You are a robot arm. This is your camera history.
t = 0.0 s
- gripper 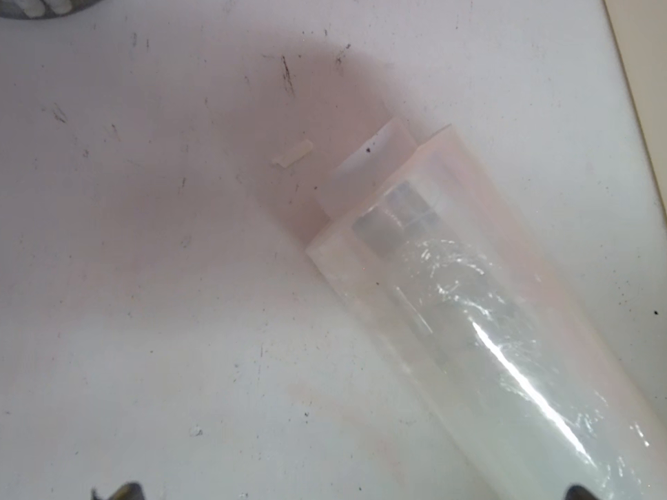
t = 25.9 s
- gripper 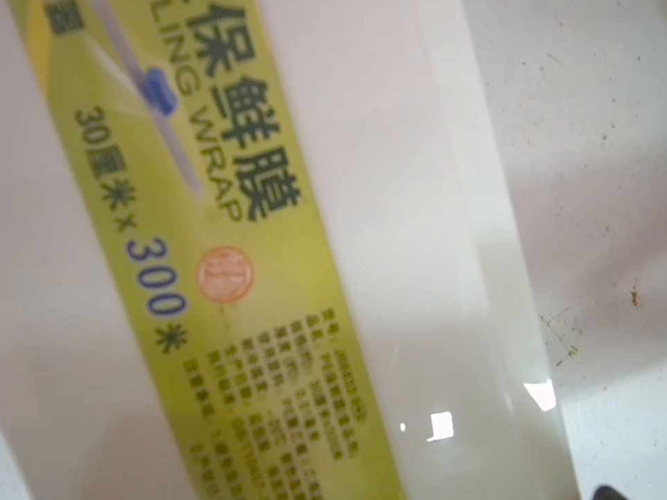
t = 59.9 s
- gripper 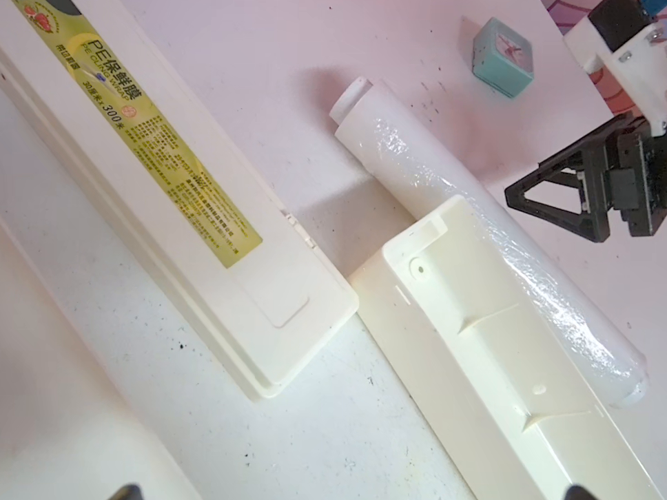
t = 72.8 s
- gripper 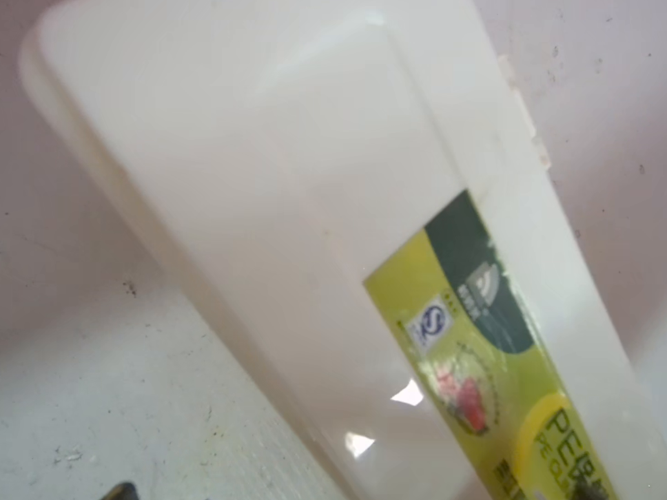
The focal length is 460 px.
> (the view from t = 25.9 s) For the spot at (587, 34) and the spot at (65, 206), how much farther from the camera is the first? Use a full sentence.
The camera's distance to the spot at (587, 34) is greater than its distance to the spot at (65, 206) by 11.9 centimeters.
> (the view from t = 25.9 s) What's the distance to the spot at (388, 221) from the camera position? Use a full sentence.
The camera sees the spot at (388, 221) at a depth of 7.0 centimeters.
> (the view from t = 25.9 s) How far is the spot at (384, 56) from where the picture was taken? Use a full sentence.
Relative to the camera, the spot at (384, 56) sits at a depth of 6.6 centimeters.
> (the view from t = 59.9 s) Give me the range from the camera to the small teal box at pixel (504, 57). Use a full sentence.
Seen from the camera, the small teal box at pixel (504, 57) lies at a depth of 47.5 centimeters.
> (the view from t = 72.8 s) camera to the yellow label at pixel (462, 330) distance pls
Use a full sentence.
Relative to the camera, the yellow label at pixel (462, 330) sits at a depth of 9.7 centimeters.
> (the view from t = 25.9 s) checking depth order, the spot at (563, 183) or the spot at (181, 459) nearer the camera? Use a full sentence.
Of the spot at (181, 459) and the spot at (563, 183), the one nearer the lens is the spot at (181, 459).
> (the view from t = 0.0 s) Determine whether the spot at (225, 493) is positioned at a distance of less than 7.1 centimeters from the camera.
No
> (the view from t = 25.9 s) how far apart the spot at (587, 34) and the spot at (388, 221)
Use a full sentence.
The actual distance between the spot at (587, 34) and the spot at (388, 221) is close to 16.3 centimeters.
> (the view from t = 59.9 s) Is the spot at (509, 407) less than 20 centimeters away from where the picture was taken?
No
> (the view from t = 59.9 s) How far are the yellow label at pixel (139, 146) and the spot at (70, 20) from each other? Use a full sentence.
Between the yellow label at pixel (139, 146) and the spot at (70, 20), the distance is 8.8 centimeters.
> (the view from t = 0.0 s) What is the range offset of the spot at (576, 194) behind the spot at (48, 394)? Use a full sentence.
Compared with the spot at (48, 394), the spot at (576, 194) is farther from the lens by 8.6 centimeters.
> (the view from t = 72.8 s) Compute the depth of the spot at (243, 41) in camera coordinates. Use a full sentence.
The image puts the spot at (243, 41) at a depth of 7.6 centimeters.
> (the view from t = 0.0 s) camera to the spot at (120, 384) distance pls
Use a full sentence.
The distance from the camera to the spot at (120, 384) is 16.1 centimeters.
